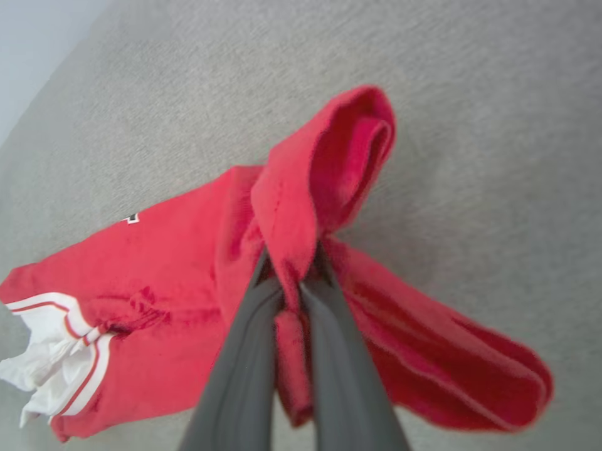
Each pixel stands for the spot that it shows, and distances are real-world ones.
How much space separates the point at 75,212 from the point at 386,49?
1.007ft

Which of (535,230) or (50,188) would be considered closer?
(535,230)

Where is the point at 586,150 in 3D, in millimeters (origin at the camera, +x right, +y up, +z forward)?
(121, 32, 128)

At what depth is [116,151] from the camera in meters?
0.262

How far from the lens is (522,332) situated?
0.454ft

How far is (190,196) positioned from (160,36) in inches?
6.03

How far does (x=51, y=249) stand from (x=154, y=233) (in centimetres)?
17.5

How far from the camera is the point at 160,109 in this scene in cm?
23.8

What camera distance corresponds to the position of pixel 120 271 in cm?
24.3

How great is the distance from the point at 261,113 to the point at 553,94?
151 millimetres

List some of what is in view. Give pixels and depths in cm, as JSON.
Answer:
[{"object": "garment", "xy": [158, 281], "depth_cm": 22.0}]

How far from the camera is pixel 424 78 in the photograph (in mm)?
154

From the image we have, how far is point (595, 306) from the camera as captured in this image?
12.7 cm

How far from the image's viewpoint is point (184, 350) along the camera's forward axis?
213mm

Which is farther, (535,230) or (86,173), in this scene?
(86,173)

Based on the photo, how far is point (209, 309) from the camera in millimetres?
205

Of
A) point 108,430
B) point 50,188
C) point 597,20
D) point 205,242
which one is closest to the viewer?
point 597,20

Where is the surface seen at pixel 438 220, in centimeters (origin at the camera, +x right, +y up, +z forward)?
(6.7, 0.3, 15.1)
